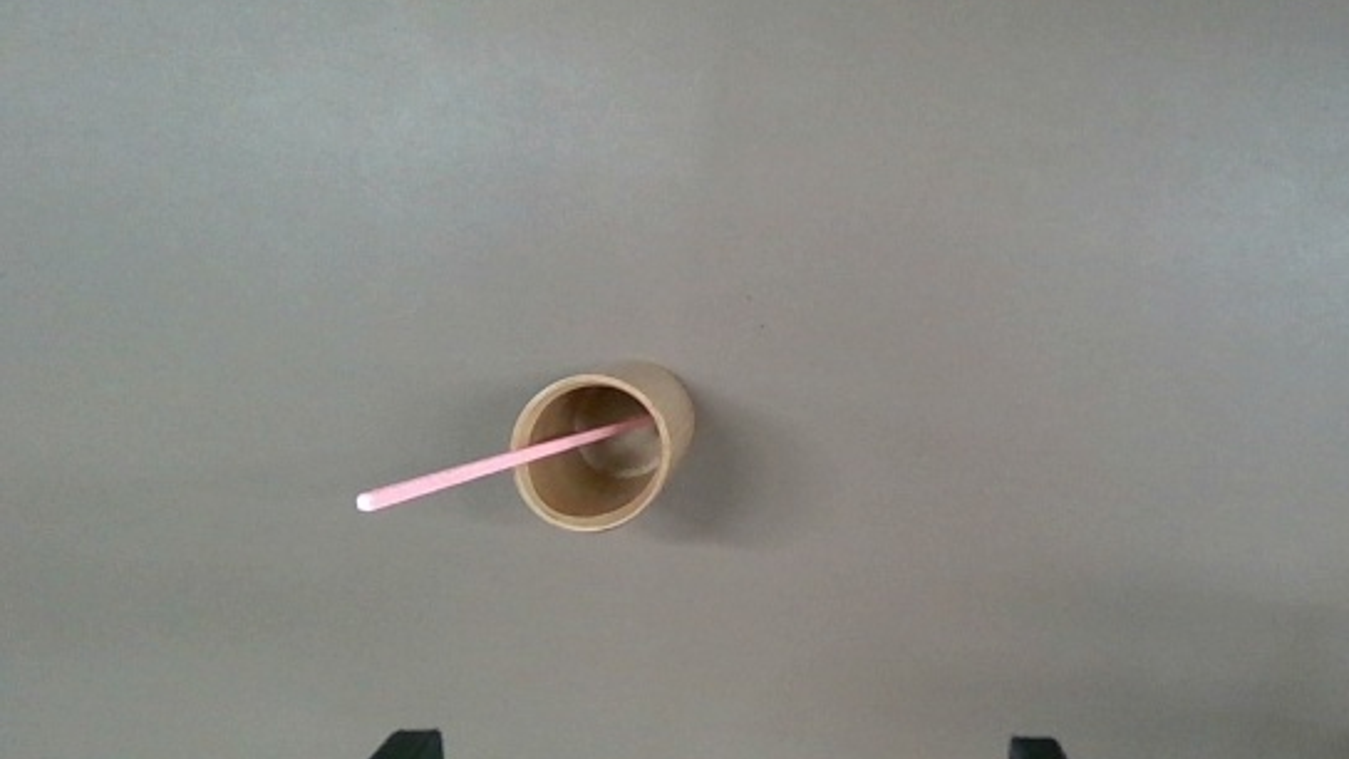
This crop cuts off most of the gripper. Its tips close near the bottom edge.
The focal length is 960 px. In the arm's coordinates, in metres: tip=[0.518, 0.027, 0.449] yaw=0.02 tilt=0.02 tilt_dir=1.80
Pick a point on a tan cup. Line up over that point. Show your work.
Tan cup: at (591, 489)
Spot straight below the gripper: (779, 437)
Error right in the picture ≈ -0.109 m
Error up in the picture ≈ -0.024 m
Picture right, in the arm's axes = (cos(yaw), sin(yaw)) = (cos(0.02), sin(0.02)) = (1.000, 0.020)
Picture up, in the arm's axes = (-sin(yaw), cos(yaw)) = (-0.020, 1.000)
Move = error right × picture right + error up × picture up = -0.109 × (1.000, 0.020) + (-0.024) × (-0.020, 1.000) = (-0.109, -0.026) m
New position = tip + move = (0.518, 0.027) + (-0.109, -0.026) = (0.409, 0.001) m
Distance to move = √((-0.109)² + (-0.026)²) = 0.112 m
Lined up to begin with (within 0.02 m)? 0.112 ≥ 0.02, so no
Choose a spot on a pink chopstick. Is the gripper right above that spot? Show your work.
Pink chopstick: at (427, 484)
Spot straight below the gripper: (779, 437)
Error right in the picture ≈ -0.152 m
Error up in the picture ≈ 0.004 m
Picture right, in the arm's axes = (cos(yaw), sin(yaw)) = (cos(0.02), sin(0.02)) = (1.000, 0.020)
Picture up, in the arm's axes = (-sin(yaw), cos(yaw)) = (-0.020, 1.000)
Move = error right × picture right + error up × picture up = -0.152 × (1.000, 0.020) + 0.004 × (-0.020, 1.000) = (-0.152, 0.001) m
New position = tip + move = (0.518, 0.027) + (-0.152, 0.001) = (0.366, 0.028) m
Distance to move = √((-0.152)² + 0.001²) = 0.152 m
Lined up (within 0.02 m)? 0.152 ≥ 0.02, so no
